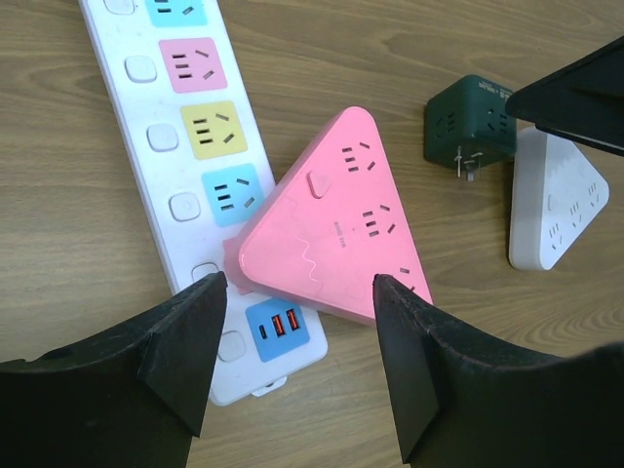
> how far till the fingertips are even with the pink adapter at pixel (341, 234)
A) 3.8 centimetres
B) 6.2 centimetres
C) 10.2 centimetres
B
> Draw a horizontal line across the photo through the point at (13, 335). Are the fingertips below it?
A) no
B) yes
A
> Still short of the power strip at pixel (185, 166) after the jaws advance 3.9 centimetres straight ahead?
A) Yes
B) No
A
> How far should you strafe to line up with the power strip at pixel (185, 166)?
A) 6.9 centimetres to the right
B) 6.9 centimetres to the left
B
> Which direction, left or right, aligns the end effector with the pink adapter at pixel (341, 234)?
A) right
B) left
A
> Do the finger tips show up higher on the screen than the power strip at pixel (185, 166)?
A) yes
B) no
B
